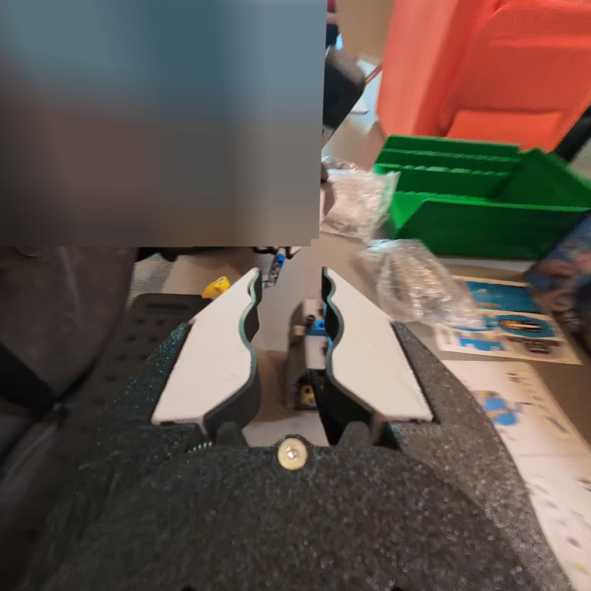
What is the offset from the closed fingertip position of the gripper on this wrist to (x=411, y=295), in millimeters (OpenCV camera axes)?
(139, 16, 143)

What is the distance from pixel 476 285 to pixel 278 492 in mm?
428

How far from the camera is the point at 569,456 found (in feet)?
0.750

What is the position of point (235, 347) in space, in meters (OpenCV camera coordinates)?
(-0.020, 0.017, 0.082)

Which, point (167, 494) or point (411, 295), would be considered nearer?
point (167, 494)

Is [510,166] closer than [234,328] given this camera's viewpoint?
No

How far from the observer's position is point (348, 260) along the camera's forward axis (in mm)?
388

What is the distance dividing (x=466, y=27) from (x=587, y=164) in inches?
58.69

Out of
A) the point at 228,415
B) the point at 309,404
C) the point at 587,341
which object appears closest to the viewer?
the point at 228,415

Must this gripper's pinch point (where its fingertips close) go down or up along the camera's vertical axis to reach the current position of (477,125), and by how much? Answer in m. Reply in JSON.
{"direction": "up", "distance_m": 0.288}

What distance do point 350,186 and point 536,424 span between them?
1.262 feet

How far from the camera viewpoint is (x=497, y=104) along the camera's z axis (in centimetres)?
41.8

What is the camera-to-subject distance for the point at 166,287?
0.331 meters

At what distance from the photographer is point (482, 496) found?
0.049m

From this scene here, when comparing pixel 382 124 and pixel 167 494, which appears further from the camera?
pixel 382 124

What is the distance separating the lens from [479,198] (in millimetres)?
526

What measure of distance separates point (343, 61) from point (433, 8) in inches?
15.97

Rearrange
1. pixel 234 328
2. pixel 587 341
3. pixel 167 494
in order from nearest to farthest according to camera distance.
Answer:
pixel 167 494 < pixel 234 328 < pixel 587 341

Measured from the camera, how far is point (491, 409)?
0.843 ft

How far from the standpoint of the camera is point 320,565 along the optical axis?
3.8 cm

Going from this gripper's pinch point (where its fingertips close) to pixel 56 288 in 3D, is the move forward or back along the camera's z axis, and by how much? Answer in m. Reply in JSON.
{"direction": "forward", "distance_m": 0.096}

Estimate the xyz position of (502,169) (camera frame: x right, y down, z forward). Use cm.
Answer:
(40.4, -24.6, 48.4)

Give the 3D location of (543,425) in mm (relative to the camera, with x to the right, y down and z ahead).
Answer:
(248, 131, 248)

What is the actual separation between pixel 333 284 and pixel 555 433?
0.305 meters

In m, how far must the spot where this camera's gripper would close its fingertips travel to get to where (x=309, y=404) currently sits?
0.138

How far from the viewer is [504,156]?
1.533ft

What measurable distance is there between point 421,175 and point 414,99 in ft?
0.489
